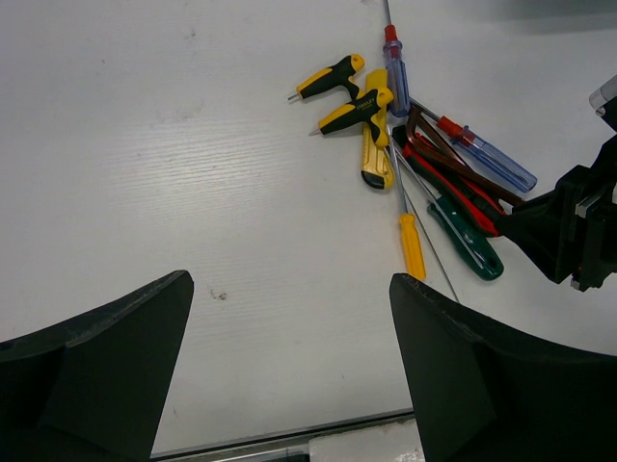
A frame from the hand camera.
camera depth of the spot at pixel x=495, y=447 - 7.3 cm
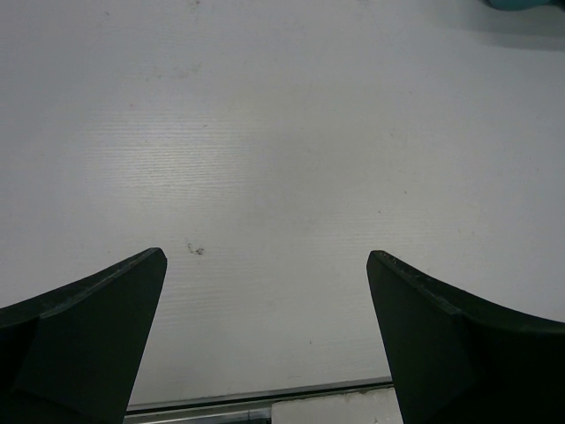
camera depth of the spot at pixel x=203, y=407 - 32.1 cm
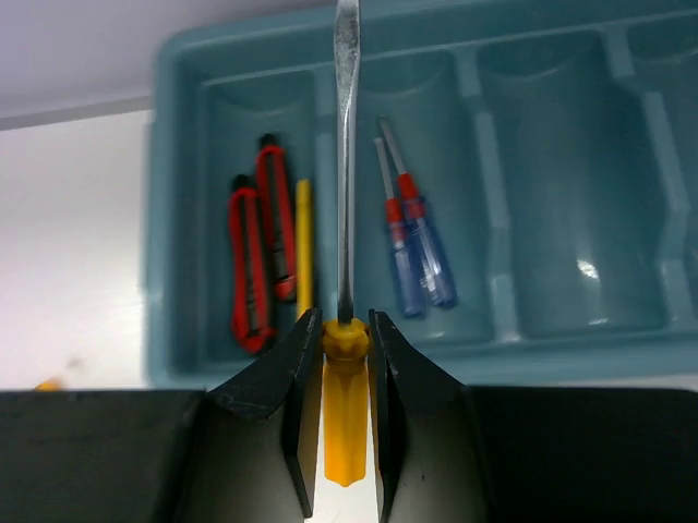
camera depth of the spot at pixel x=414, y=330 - 35.6 cm
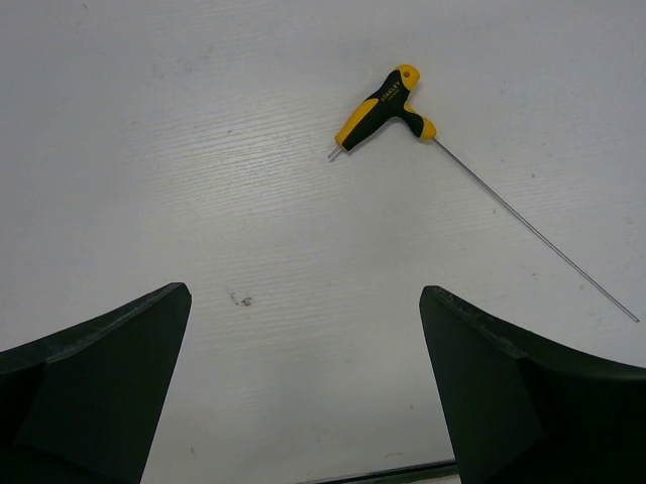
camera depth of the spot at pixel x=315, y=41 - 30.2 cm
